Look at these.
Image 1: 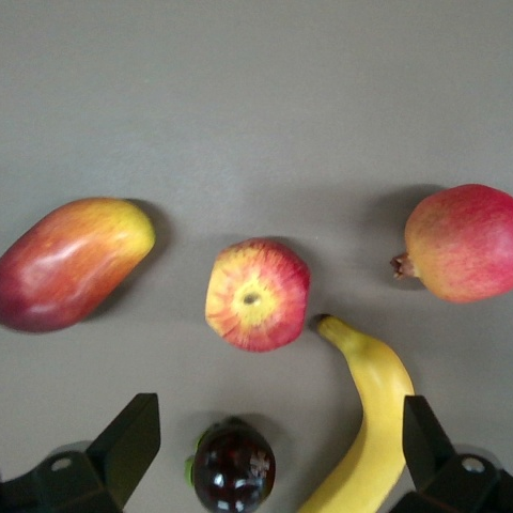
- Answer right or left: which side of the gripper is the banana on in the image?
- Right.
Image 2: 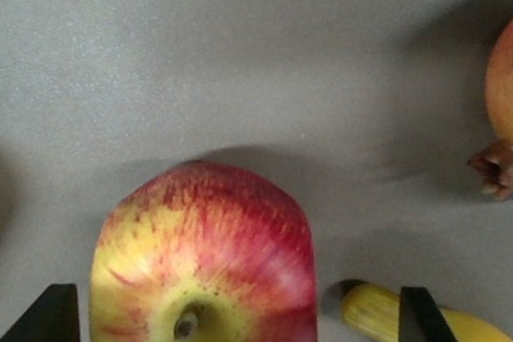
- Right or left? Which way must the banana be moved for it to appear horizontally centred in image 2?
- Left.
